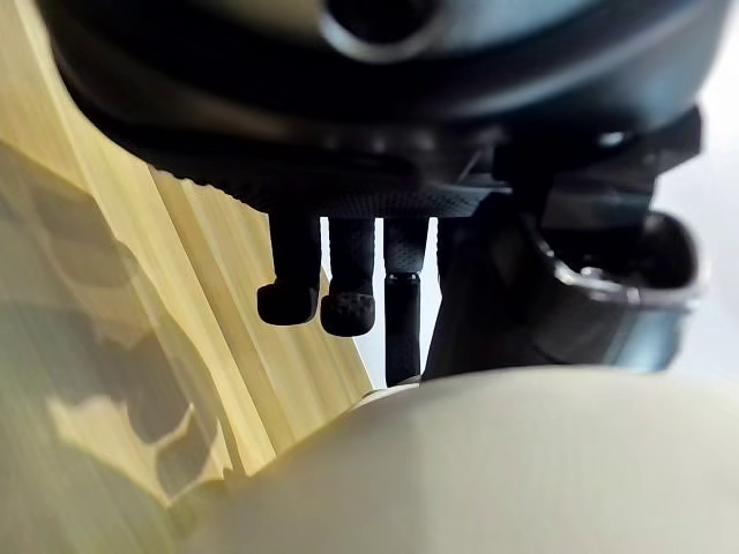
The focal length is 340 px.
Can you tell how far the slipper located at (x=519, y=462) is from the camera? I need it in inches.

1.9 in.

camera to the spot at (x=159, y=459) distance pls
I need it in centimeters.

11.4 cm.

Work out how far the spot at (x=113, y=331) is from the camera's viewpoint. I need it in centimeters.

11.9 cm.

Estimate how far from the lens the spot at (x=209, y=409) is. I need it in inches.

6.0 in.

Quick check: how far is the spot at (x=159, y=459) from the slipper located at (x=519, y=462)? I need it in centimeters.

11.9 cm.

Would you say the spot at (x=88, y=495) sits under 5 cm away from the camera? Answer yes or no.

No.

